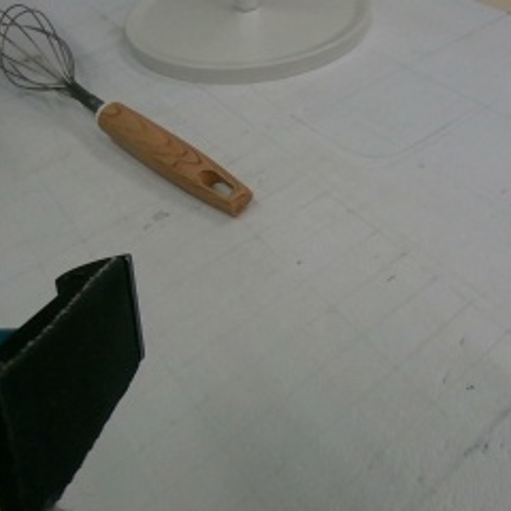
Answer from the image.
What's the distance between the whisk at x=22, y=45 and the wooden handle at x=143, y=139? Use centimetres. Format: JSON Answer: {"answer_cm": 23.3}
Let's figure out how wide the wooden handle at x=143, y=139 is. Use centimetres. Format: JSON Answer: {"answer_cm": 2.2}
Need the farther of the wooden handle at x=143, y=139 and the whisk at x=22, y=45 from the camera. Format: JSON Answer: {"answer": "whisk"}
